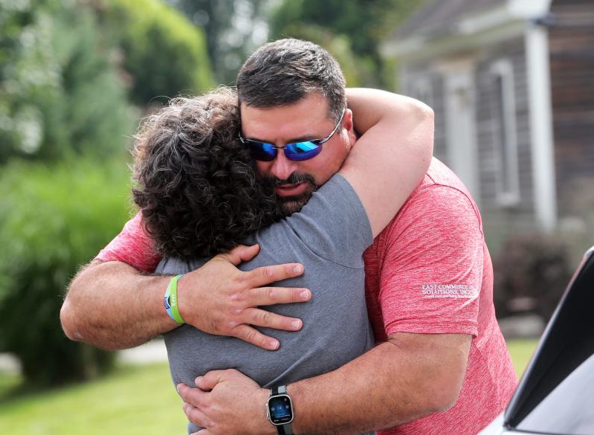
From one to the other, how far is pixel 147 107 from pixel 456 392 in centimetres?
3702

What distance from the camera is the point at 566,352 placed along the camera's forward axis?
87.6 inches

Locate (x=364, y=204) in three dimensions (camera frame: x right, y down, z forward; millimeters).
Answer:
(170, -32, 2553)

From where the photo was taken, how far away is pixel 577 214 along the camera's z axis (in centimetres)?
1465

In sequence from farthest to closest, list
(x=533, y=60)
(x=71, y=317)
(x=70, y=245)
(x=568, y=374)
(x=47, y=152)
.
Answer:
(x=47, y=152), (x=533, y=60), (x=70, y=245), (x=71, y=317), (x=568, y=374)

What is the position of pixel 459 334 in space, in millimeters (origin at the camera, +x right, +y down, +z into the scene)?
(390, 283, 2449)

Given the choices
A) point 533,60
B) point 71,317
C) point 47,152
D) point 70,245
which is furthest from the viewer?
point 47,152

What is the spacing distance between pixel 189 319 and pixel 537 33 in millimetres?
13578

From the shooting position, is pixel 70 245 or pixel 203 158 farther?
pixel 70 245

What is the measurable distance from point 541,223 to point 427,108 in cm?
1257

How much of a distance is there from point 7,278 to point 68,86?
15.1 metres

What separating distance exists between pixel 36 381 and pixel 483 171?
9070 mm

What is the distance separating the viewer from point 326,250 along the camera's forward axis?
2.50m

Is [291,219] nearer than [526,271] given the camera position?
Yes

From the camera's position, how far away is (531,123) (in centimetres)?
1540

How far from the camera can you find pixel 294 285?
2488 millimetres

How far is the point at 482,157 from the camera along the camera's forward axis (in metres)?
18.3

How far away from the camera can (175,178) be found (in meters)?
2.52

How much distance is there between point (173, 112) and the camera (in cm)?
274

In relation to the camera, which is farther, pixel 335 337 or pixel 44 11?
pixel 44 11

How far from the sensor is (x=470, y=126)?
62.0 ft

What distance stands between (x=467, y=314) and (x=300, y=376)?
1.43 feet

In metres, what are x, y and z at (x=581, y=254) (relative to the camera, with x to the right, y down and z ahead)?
(3.70, 0.48, 13.20)
